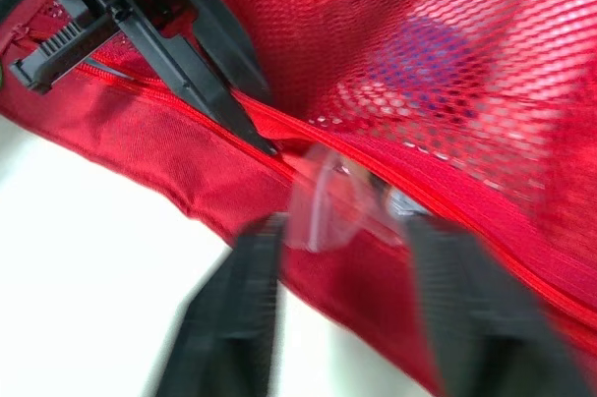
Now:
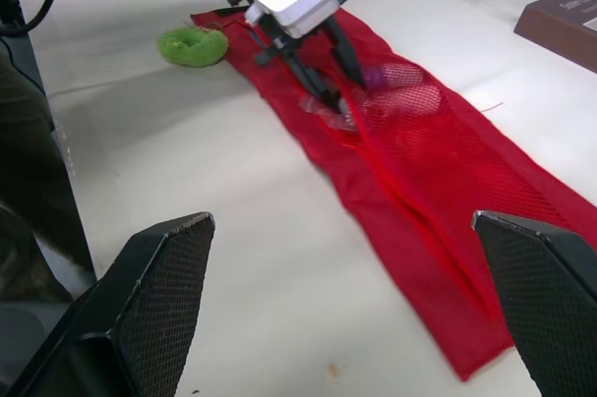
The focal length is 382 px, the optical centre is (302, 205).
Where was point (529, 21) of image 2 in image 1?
out of view
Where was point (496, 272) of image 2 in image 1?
on the gripper
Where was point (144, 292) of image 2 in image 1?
on the gripper
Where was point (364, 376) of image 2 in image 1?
out of view
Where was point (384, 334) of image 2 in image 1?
out of view
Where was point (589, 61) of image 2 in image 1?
out of view
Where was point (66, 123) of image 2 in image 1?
out of view
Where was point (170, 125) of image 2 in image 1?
out of view
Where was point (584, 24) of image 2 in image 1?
out of view
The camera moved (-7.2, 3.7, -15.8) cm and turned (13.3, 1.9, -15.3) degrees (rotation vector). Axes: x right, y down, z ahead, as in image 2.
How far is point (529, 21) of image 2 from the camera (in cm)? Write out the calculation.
Match in image 1: out of view, so can't triangulate
Depth ≈ 47.3 cm
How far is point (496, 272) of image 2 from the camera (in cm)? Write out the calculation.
Match in image 1: it moves with the camera, so can't triangulate
Depth ≈ 9.2 cm
